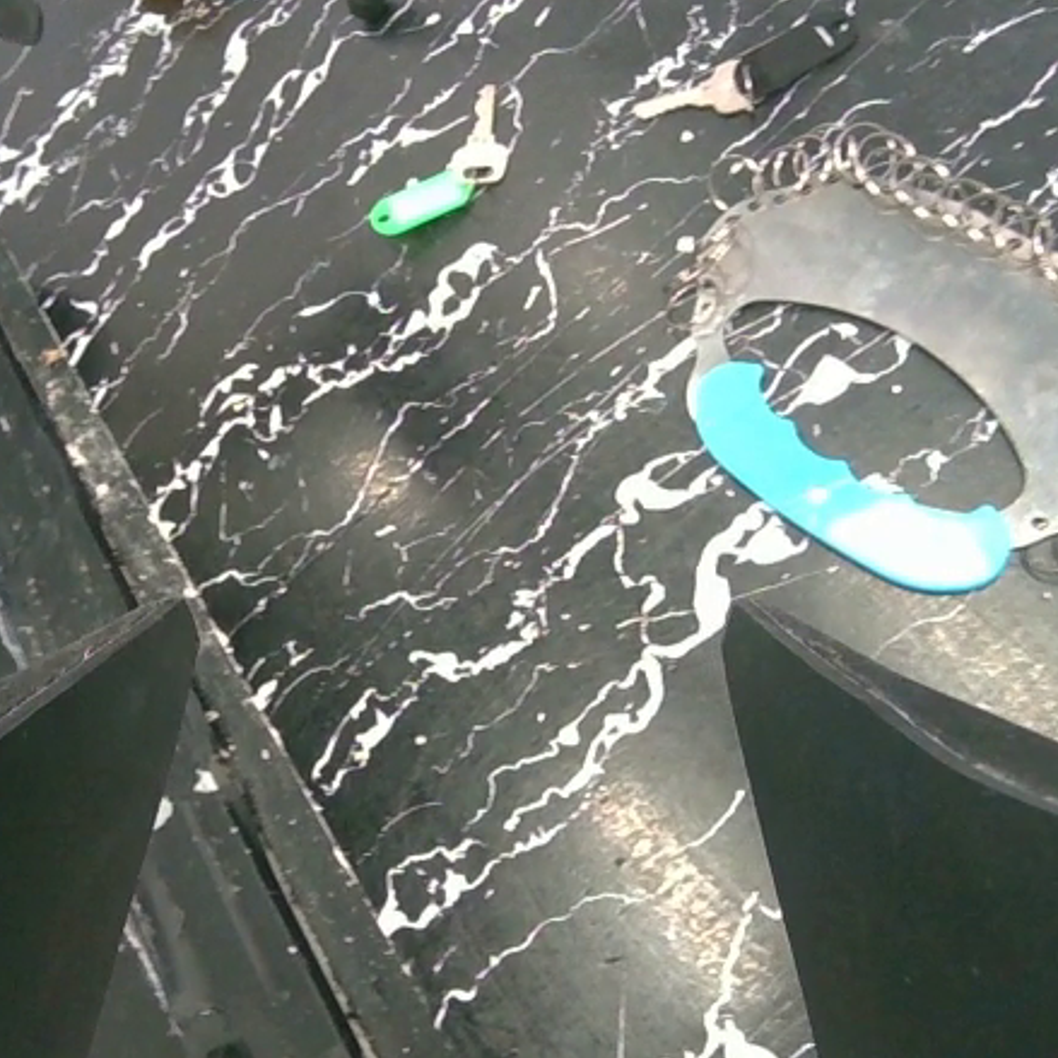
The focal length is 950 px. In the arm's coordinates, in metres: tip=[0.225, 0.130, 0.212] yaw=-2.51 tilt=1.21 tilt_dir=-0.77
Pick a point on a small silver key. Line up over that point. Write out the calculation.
Small silver key: pixel (478, 162)
Going straight down, the gripper lands at: (703, 721)
Offset right in the image ≈ -0.080 m
Offset up in the image ≈ 0.244 m
Image right, in the arm's axes = (cos(yaw), sin(yaw)) = (cos(-2.51), sin(-2.51)) = (-0.807, -0.590)
Image up, in the arm's axes = (-sin(yaw), cos(yaw)) = (0.590, -0.807)
Move = offset right × image right + offset up × image up = -0.080 × (-0.807, -0.590) + 0.244 × (0.590, -0.807) = (0.209, -0.150) m
Goal = tip + move = (0.225, 0.130) + (0.209, -0.150) = (0.434, -0.020) m
Length of the move = √(0.209² + (-0.150)²) = 0.257 m
Lined up already (within 0.02 m)? 0.257 ≥ 0.02, so no
